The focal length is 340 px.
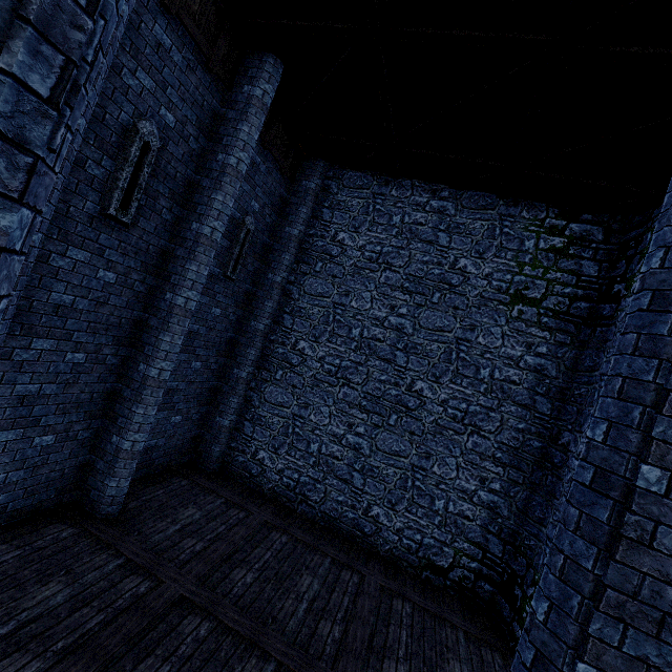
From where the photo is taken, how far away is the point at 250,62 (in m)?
6.90

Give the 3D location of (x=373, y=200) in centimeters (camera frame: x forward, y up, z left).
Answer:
(986, 399, -109)

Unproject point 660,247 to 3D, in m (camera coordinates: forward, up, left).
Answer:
(2.78, 0.73, -2.69)

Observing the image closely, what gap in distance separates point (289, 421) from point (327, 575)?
3.84 meters

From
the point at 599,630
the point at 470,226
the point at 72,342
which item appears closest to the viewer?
the point at 599,630

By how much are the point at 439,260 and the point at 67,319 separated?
8.26 meters

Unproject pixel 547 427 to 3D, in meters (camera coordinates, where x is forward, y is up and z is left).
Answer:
(7.91, -2.16, -4.98)

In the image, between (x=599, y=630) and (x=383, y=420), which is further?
(x=383, y=420)

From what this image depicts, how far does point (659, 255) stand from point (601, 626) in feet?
9.44

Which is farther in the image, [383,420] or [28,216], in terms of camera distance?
[383,420]

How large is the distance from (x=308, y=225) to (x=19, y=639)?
9902 mm

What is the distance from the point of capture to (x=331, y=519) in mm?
9047

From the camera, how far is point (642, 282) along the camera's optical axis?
113 inches

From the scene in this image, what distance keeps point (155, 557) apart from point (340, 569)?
388 cm

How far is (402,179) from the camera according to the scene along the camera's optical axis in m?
9.71

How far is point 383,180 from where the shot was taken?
985 cm

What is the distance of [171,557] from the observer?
6191 mm

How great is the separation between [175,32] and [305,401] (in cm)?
823

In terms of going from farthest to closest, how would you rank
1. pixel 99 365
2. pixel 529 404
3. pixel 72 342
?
pixel 529 404 > pixel 99 365 > pixel 72 342

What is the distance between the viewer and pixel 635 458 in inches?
99.4

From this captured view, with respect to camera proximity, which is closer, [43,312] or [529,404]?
[43,312]

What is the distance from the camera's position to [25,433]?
5.43 meters

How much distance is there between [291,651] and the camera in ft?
16.9
